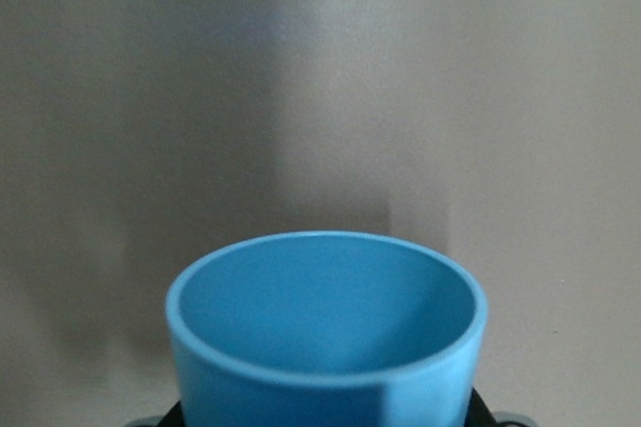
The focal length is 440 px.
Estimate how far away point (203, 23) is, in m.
0.148
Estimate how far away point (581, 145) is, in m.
0.177
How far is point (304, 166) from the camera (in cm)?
15.5
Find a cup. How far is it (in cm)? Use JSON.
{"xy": [327, 346], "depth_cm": 14.6}
